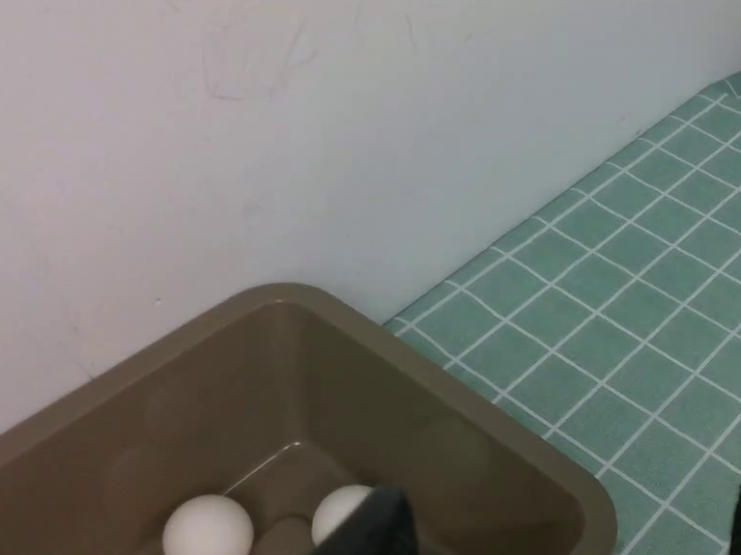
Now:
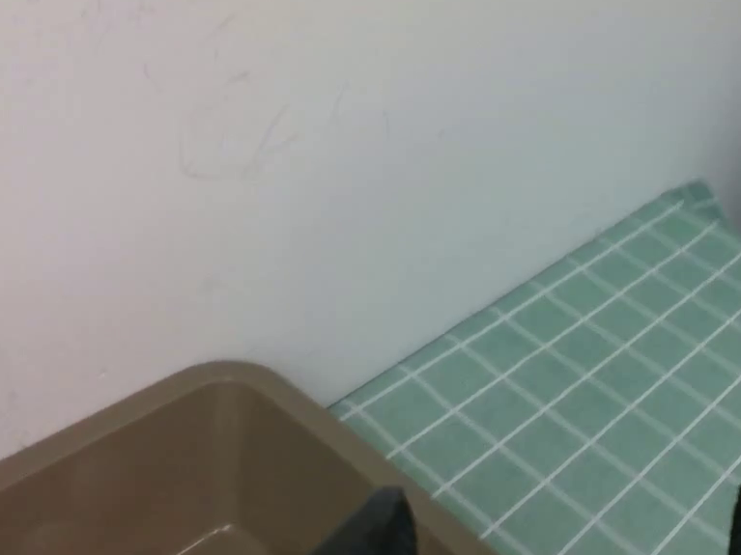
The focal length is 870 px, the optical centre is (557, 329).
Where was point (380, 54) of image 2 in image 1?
out of view
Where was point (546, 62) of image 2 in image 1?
out of view
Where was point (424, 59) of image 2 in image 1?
out of view
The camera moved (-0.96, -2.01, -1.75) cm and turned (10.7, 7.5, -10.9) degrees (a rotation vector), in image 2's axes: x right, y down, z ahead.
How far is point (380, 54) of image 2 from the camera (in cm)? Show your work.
Match in image 1: out of view, so can't triangulate
Depth ≈ 40.3 cm
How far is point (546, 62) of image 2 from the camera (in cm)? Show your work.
Match in image 1: out of view, so can't triangulate
Depth ≈ 50.0 cm
